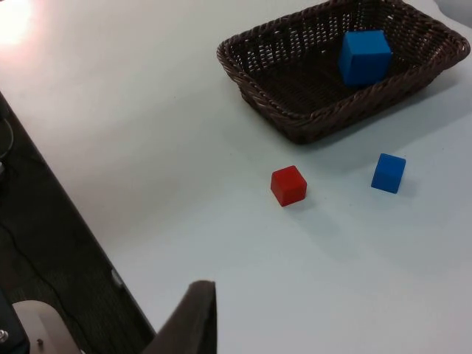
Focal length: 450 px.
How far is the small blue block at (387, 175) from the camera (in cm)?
50.3
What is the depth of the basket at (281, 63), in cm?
61.8
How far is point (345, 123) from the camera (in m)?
0.558
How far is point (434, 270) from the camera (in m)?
0.438
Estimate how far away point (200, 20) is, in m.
0.759
